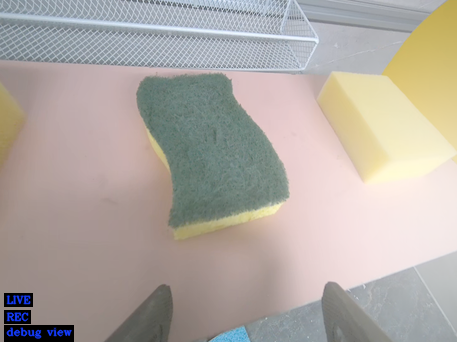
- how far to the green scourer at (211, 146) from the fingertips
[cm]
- 7.9 cm.
